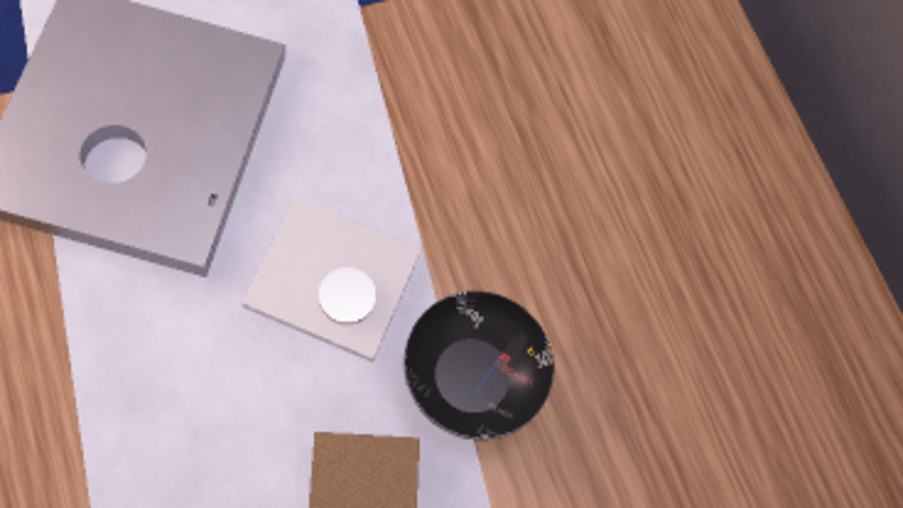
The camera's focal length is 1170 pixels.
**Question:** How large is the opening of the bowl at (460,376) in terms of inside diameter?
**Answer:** around 11.1 cm

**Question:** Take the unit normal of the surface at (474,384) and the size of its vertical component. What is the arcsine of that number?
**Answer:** around 90 deg

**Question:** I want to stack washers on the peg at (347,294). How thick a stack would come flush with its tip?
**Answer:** around 0.9 cm

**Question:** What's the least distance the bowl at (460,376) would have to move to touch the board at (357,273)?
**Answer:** around 2.5 cm

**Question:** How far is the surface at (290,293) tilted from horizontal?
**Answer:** around 0 deg

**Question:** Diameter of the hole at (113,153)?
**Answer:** around 5.0 cm

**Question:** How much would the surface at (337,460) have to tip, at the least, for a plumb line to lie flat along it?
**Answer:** around 90 deg

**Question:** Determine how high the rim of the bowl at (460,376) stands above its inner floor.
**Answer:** around 3.5 cm

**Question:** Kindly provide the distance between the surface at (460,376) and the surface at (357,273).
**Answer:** around 11.2 cm

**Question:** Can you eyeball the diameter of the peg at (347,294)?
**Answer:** around 4.4 cm

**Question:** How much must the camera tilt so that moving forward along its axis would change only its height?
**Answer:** around 22 deg

